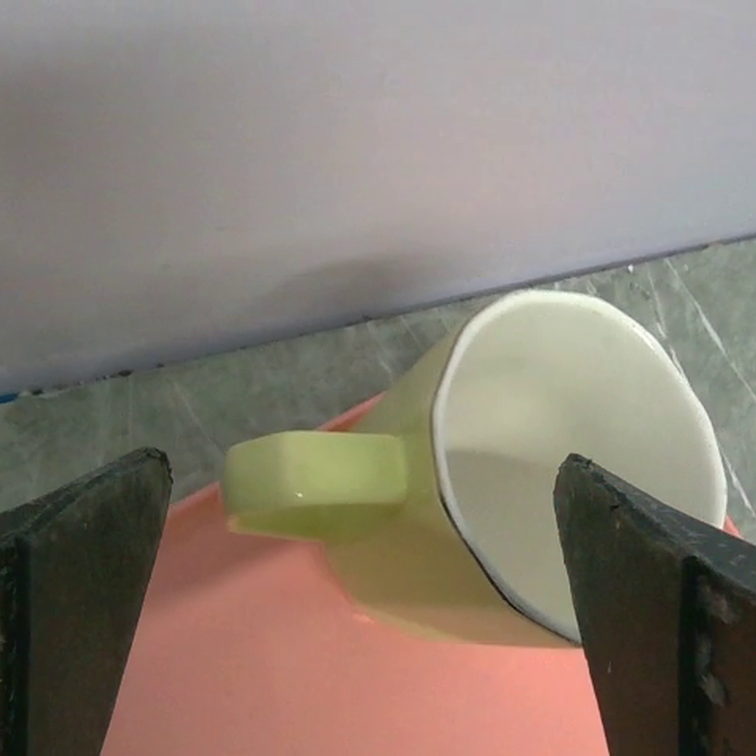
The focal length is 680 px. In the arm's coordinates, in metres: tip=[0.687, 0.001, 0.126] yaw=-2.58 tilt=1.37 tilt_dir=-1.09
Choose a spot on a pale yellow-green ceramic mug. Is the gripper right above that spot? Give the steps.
Pale yellow-green ceramic mug: pixel (422, 489)
Going straight down, the gripper lands at: (357, 462)
Offset right in the image ≈ 0.009 m
Offset up in the image ≈ -0.009 m
Image right, in the arm's axes = (cos(yaw), sin(yaw)) = (cos(-2.58), sin(-2.58)) = (-0.846, -0.533)
Image up, in the arm's axes = (-sin(yaw), cos(yaw)) = (0.533, -0.846)
Move = offset right · image right + offset up · image up = 0.009 · (-0.846, -0.533) + (-0.009) · (0.533, -0.846) = (-0.012, 0.003) m
Target = tip + move = (0.687, 0.001) + (-0.012, 0.003) = (0.675, 0.004) m
Distance to move = √((-0.012)² + 0.003²) = 0.012 m
Lined up (within 0.02 m)? 0.012 < 0.02, so yes
